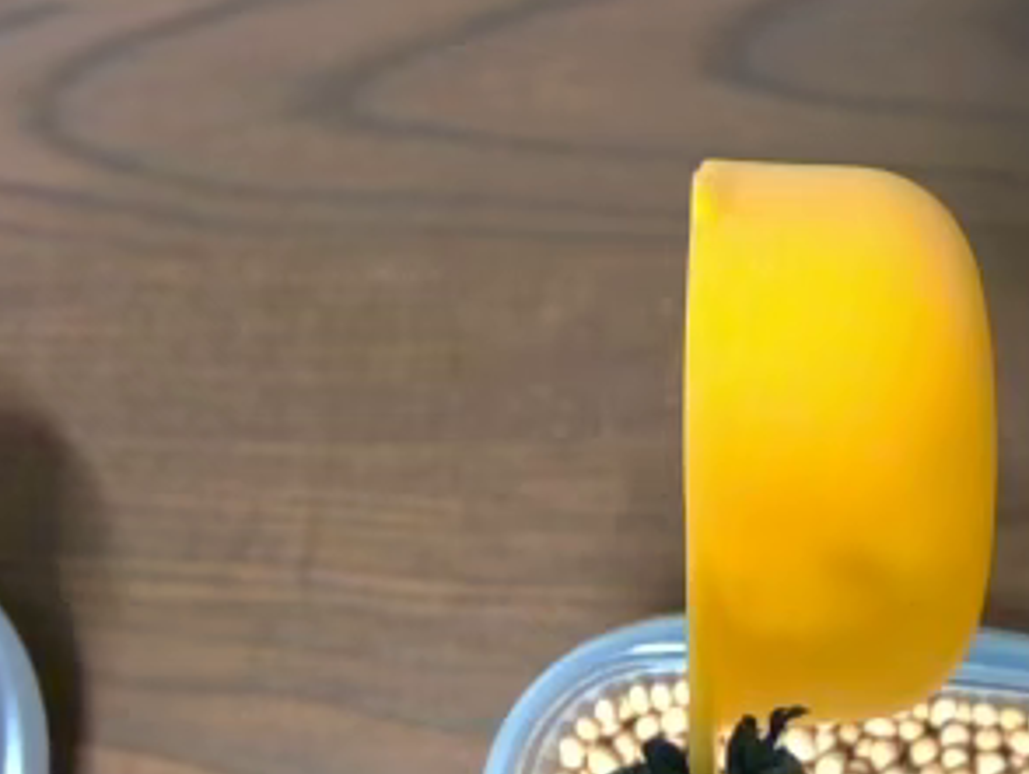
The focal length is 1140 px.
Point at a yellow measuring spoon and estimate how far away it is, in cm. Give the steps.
Location: (834, 334)
Edges: (687, 485), (995, 485)
Span in pixels = 995 − 687 = 308 px
Real span ≈ 2.7 cm
Distance from the camera = focal length × real span ÷ span in pixels = 1140 × 2.7 ÷ 308 = 10.0 cm
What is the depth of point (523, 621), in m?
0.325
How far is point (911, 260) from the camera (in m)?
0.103
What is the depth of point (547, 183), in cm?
35.8
